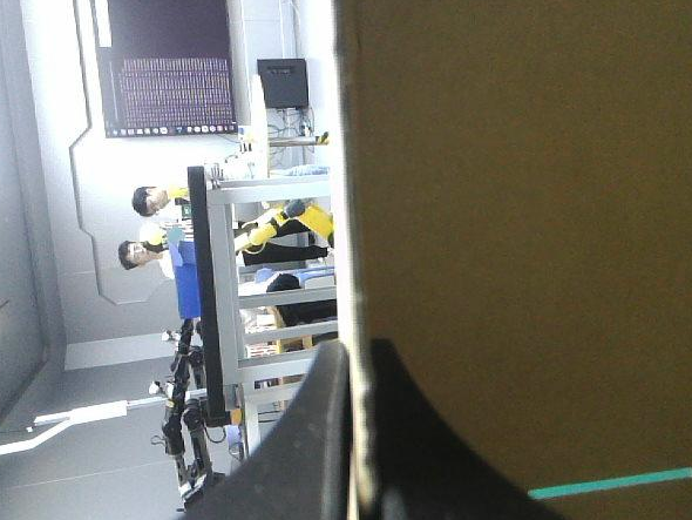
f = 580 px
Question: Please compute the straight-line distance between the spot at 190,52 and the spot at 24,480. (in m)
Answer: 3.08

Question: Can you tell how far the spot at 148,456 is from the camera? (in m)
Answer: 3.72

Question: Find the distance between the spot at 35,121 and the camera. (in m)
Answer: 4.24

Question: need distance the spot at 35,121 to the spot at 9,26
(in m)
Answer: 0.67

